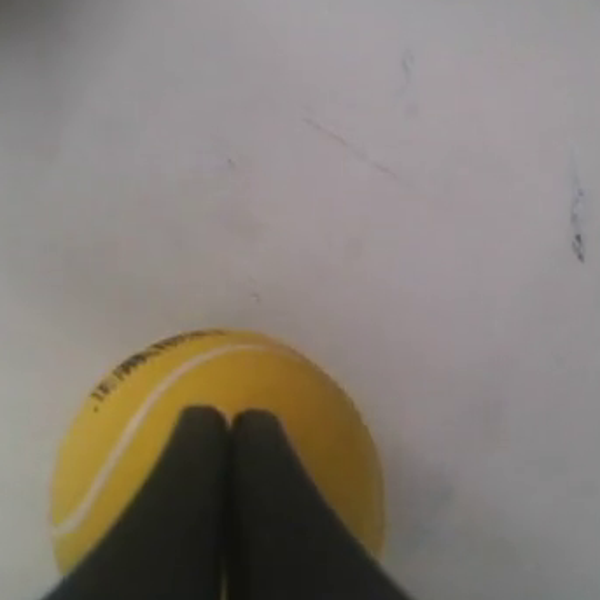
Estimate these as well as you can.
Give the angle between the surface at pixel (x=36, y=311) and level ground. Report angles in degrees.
0°
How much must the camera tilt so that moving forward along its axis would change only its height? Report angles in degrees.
12°
